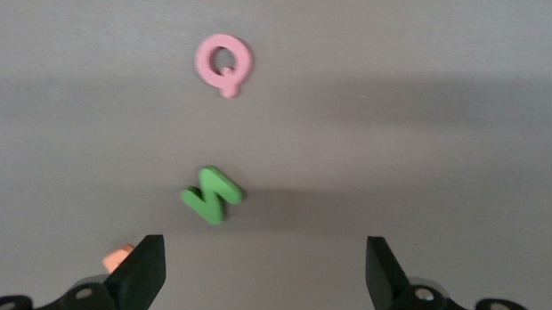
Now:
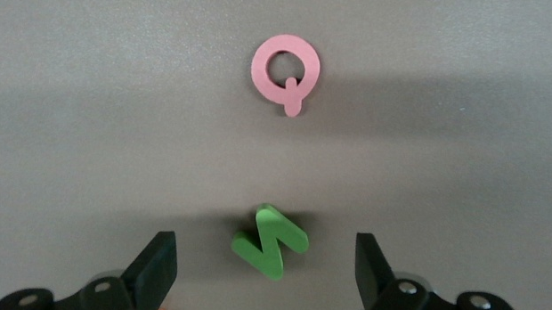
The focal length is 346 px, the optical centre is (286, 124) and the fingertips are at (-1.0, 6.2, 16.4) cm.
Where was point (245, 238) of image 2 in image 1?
[192, 191]
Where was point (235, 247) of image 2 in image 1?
[183, 196]
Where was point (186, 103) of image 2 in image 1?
[148, 85]
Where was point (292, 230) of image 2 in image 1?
[227, 185]
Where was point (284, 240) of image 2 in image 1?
[221, 193]
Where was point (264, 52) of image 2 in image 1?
[206, 47]
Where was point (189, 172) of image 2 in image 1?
[150, 138]
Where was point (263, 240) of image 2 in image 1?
[205, 192]
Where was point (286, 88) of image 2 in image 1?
[223, 76]
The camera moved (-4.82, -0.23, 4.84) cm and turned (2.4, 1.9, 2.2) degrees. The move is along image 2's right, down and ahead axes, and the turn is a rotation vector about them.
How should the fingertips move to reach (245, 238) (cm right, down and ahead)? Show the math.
Same point in image 1: (192, 191)
Lens distortion: small
Corrected for the turn = (192, 191) rotated by (-2.4, -1.9, -2.2) degrees = (182, 211)
Shift in x = 182 - 245 = -63 px
Pixels from centre = 182 - 286 = -104 px
Depth = (focal length * move right - pixels from centre * move ahead) / shift = (346 * (-4.82) - (-104) * 4.84) / (-63) = (-1667.72 - (-503.36)) / (-63) = -1164.36 / (-63) = 18.5 cm
Right of the camera = (x - centre x) * depth / focal length = (245 - 286) * 18.5 / 346 = -2.2 cm
Down from the camera = (y - centre y) * depth / focal length = (238 - 124) * 18.5 / 346 = 6.1 cm
From the fingertips = (right, down, depth) - fingertips = (-2.2, 6.1, 18.5) - (-1.0, 6.2, 16.4) = (-1.2, -0.1, 2.1) cm
If I closed now, would that point be between the fingertips? no
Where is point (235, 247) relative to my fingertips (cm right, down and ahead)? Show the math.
Same point in image 1: (183, 196)
Lens distortion: small
Corrected for the turn = (183, 196) rotated by (-2.4, -1.9, -2.2) degrees = (172, 216)
Shift in x = 172 - 235 = -63 px
Pixels from centre = 172 - 286 = -114 px
Depth = (focal length * move right - pixels from centre * move ahead) / shift = (346 * (-4.82) - (-114) * 4.84) / (-63) = (-1667.72 - (-551.76)) / (-63) = -1115.96 / (-63) = 17.7 cm
Right of the camera = (x - centre x) * depth / focal length = (235 - 286) * 17.7 / 346 = -2.6 cm
Down from the camera = (y - centre y) * depth / focal length = (247 - 124) * 17.7 / 346 = 6.3 cm
From the fingertips = (right, down, depth) - fingertips = (-2.6, 6.3, 17.7) - (-1.0, 6.2, 16.4) = (-1.6, 0.1, 1.3) cm
If I closed now, would that point be between the fingertips? maybe
